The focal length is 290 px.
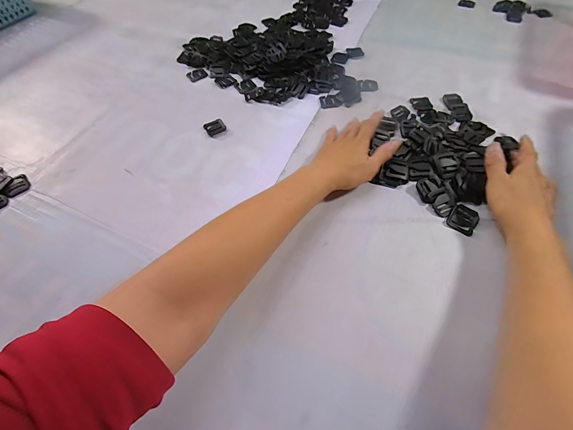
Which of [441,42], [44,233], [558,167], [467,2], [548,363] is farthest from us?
[467,2]

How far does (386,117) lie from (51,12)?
861mm

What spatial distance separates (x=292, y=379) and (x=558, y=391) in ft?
0.618

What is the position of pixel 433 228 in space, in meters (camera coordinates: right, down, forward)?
(0.176, 0.016, 0.351)

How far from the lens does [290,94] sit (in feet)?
1.648

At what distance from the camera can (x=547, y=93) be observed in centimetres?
48.0

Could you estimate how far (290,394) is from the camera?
26.1cm

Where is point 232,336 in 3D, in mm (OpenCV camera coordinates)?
(-52, 117, 282)

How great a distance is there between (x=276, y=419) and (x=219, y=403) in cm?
5.2

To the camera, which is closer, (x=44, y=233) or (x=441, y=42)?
(x=44, y=233)

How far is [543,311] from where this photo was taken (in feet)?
0.735

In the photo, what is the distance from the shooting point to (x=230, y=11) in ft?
2.213

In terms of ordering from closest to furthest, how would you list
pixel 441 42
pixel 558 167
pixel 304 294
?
pixel 304 294, pixel 558 167, pixel 441 42

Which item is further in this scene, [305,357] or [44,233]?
[44,233]

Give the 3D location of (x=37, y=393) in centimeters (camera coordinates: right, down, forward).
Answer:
(-12.0, 8.6, 14.1)

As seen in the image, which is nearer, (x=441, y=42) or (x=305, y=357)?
(x=305, y=357)

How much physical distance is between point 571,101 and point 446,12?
0.341 meters

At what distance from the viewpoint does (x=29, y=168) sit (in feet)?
1.394

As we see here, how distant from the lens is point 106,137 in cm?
46.9

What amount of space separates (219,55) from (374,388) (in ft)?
1.941

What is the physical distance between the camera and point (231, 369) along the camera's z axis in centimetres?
27.1

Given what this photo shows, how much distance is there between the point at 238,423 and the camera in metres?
0.251

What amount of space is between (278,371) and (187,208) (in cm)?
22.3
